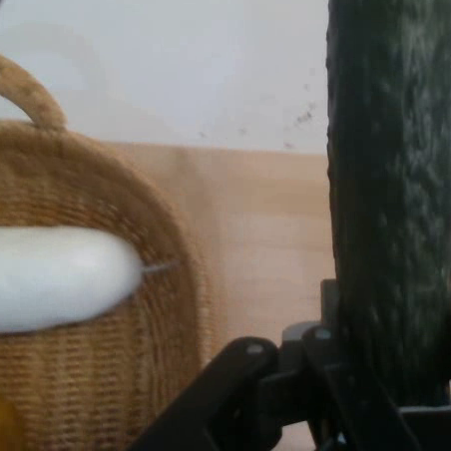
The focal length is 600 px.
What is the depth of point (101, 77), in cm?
44.0
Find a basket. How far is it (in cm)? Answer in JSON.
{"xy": [88, 383], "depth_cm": 35.0}
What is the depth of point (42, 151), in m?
0.35
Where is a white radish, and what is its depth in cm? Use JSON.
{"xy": [30, 278], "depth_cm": 32.4}
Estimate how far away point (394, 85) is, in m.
0.13
